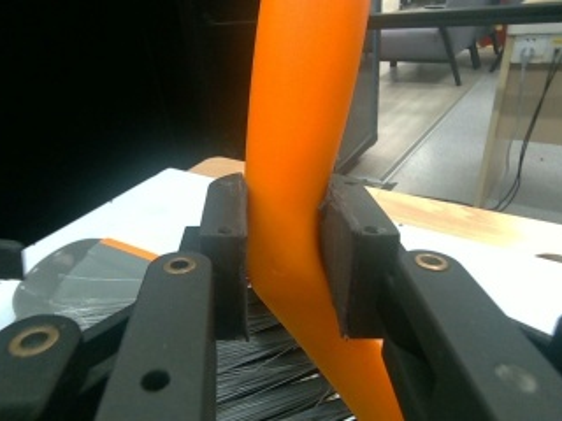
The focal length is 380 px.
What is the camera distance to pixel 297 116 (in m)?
0.089

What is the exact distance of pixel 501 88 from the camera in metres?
1.357

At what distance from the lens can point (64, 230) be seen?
0.508 meters

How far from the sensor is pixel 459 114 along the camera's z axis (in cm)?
264.4

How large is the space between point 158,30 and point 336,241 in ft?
4.525

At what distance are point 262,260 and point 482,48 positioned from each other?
459.7cm

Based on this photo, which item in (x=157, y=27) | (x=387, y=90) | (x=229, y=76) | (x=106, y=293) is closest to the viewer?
(x=106, y=293)

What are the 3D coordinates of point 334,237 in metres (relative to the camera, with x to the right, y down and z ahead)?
(0.013, 0.007, 0.093)

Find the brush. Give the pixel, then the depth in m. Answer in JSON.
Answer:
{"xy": [295, 176], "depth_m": 0.095}

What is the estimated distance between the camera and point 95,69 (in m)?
1.083

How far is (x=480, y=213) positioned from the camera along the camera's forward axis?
490mm

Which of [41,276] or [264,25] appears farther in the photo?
[41,276]

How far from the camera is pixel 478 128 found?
2418mm

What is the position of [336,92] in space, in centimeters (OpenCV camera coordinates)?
(1.3, -2.7, 8.9)

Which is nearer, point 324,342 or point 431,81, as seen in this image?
point 324,342

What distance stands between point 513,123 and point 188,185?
1254 millimetres

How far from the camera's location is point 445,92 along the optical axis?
310.0 centimetres

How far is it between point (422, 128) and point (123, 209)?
2318 mm
